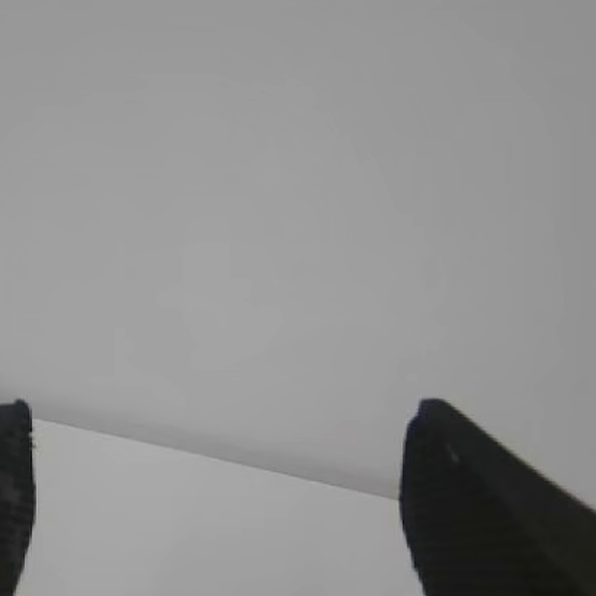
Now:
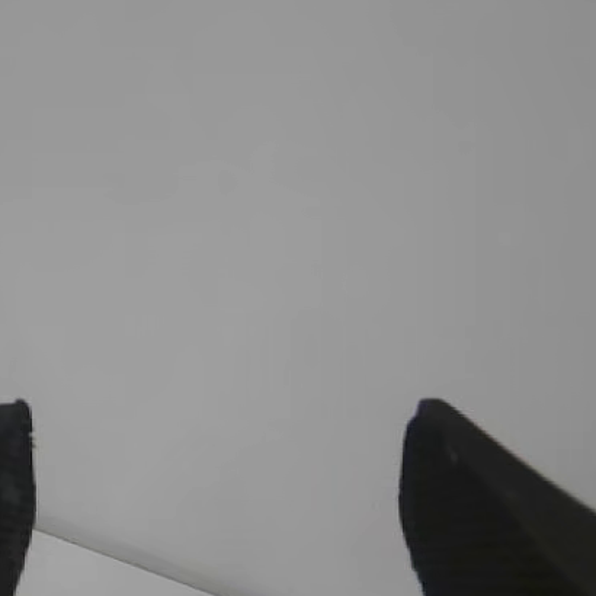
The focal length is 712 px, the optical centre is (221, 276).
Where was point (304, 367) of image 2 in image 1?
[432, 110]
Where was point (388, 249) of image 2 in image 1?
out of view
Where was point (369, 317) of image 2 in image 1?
[524, 4]
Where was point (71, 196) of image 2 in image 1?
out of view
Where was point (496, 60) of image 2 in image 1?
out of view
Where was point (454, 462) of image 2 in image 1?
on the gripper
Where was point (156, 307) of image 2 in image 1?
[217, 65]
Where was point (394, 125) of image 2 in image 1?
out of view
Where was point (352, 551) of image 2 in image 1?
[516, 383]
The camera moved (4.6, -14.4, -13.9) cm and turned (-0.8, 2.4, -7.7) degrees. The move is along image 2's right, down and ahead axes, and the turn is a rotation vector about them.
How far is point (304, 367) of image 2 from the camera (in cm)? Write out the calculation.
In image 1: (432, 110)
Lens distortion: small
Corrected for the turn = (432, 110) rotated by (0.8, -2.4, 7.7) degrees = (421, 129)
Shift in y = 129 − 367 = -238 px
Pixels from centre = 129 − 276 = -147 px
Depth = (focal length × move down − pixels from centre × move ahead) ÷ shift = (712 × (-14.4) − (-147) × (-13.9)) ÷ (-238) = (-10252.8 − 2043.3) ÷ (-238) = -12296.1 ÷ (-238) = 51.7 cm
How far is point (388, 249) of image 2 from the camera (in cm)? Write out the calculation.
In image 1: out of view, so can't triangulate
Depth ≈ 46.6 cm
